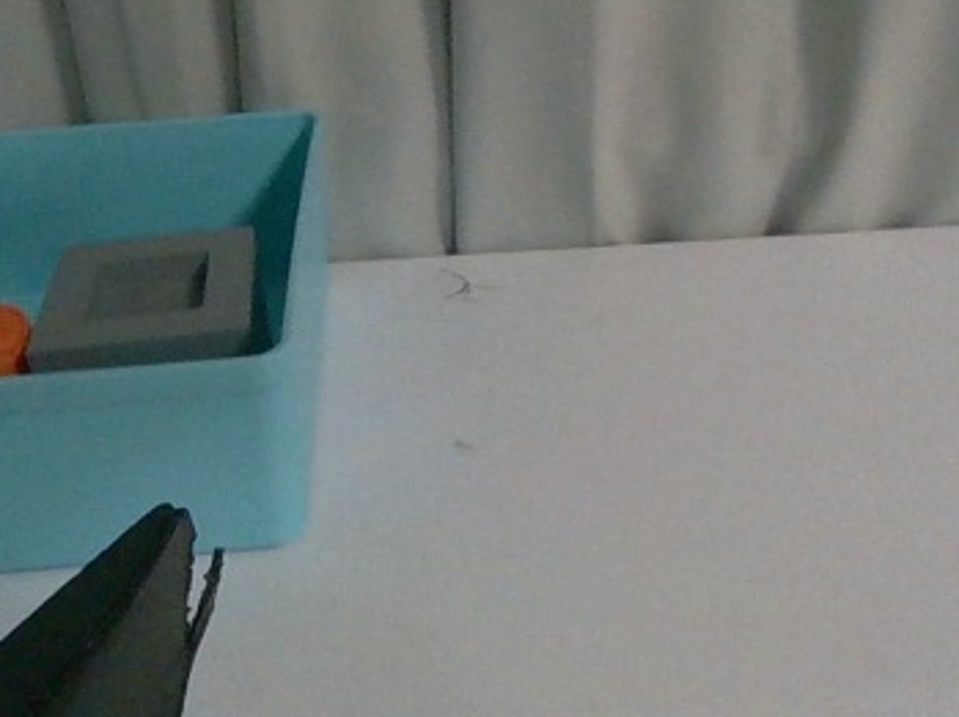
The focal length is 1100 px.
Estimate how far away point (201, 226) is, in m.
0.612
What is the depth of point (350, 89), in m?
0.597
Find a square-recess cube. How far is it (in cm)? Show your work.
Pixel: (158, 298)
Endpoints: (43, 310), (253, 290)
Apparent size = sqrt((253 - 43)^2 + (310 - 290)^2) = 211 px
Real size: about 8.9 cm
Depth = focal length * real size / apparent size = 1100 * 8.9 / 211 = 46.4 cm
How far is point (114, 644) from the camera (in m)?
0.082
